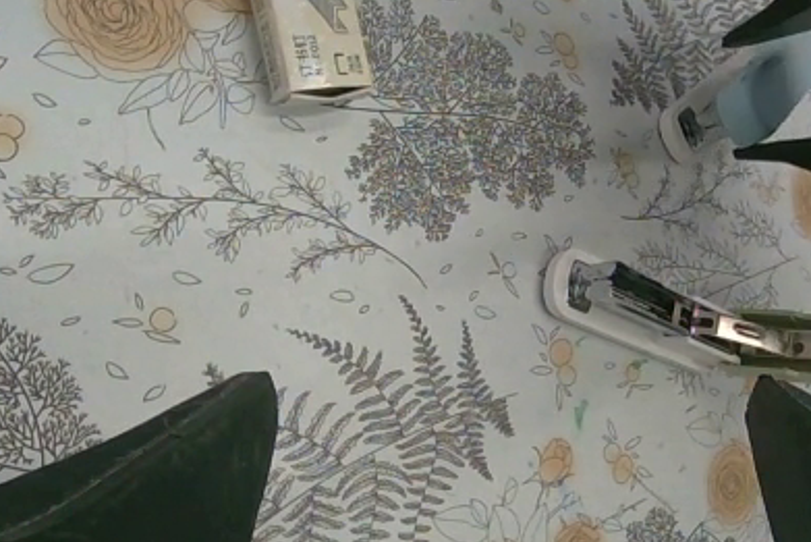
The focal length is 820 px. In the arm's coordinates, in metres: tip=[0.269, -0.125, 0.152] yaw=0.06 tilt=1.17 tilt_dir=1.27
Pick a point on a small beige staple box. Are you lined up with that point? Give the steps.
Small beige staple box: pixel (303, 3)
Where the gripper would land if it went straight down: (239, 407)
Gap right in the picture ~ 0.004 m
Gap up in the picture ~ 0.125 m
Picture right, in the arm's axes = (cos(yaw), sin(yaw)) = (cos(0.06), sin(0.06)) = (0.998, 0.060)
Picture up, in the arm's axes = (-sin(yaw), cos(yaw)) = (-0.060, 0.998)
Move = gap right * picture right + gap up * picture up = 0.004 * (0.998, 0.060) + 0.125 * (-0.060, 0.998) = (-0.004, 0.125) m
New position = tip + move = (0.269, -0.125) + (-0.004, 0.125) = (0.265, 0.000) m
Distance to move = sqrt((-0.004)**2 + 0.125**2) = 0.125 m
Lined up (within 0.02 m)? 0.125 >= 0.02, so no
